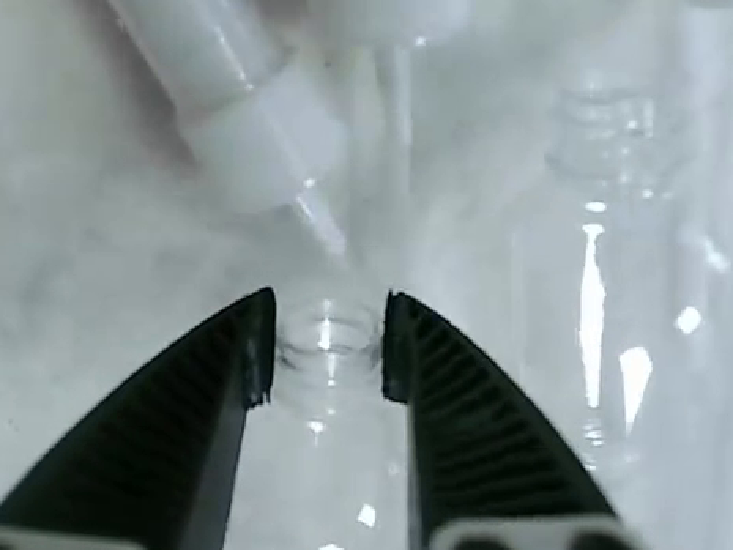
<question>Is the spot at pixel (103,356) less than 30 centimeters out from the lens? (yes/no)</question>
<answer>yes</answer>
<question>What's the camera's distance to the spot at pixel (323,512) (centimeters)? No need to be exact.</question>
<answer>The spot at pixel (323,512) sits about 17 centimeters away.</answer>
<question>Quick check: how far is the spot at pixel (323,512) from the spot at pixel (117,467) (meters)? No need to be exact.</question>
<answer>approx 0.09 meters</answer>
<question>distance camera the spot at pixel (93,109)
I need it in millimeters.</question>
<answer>It's about 127 millimeters away.</answer>
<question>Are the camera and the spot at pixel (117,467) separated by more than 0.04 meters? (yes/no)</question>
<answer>yes</answer>
